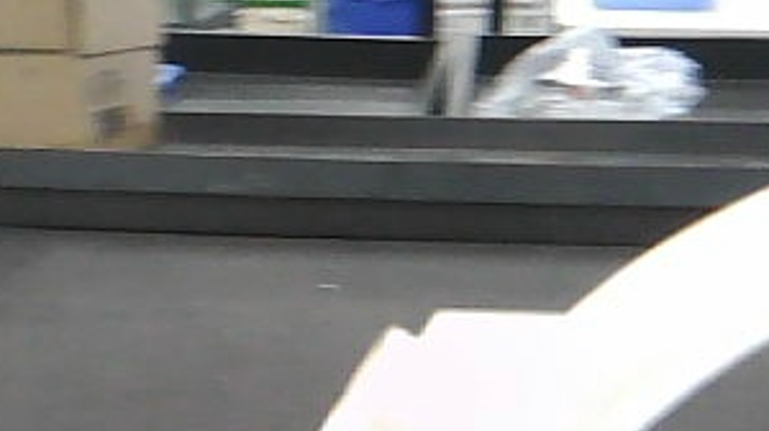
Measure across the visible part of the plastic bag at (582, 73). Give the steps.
Actual size: about 26.8 cm
Edges: (501, 72), (699, 76)
Size in the image = sqrt((699 - 501)^2 + (76 - 72)^2) = 198 px
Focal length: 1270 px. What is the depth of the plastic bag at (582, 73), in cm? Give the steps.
Distance from the camera = focal length * actual size / size in the image = 1270 * 26.8 / 198 = 171.9 cm
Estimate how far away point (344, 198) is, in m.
1.113
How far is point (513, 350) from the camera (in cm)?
10.0
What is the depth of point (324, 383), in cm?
90.0
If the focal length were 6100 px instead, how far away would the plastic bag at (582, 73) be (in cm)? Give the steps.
Distance from the camera = focal length * actual size / size in the image = 6100 * 26.8 / 198 = 825.7 cm
